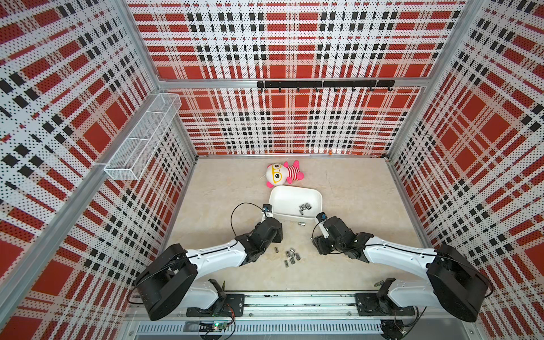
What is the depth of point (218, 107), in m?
1.030
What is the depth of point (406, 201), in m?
1.078
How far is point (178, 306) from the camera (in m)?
0.457
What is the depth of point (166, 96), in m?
0.905
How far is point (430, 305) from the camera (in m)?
0.520
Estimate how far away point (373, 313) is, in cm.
72.6
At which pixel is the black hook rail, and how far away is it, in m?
(278, 85), 0.898 m
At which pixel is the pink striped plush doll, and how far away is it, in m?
(277, 174), 1.053 m
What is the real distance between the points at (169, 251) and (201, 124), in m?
0.807
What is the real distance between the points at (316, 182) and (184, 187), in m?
0.728
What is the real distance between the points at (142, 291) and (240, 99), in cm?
84.0
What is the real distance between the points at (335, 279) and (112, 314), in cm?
77.2
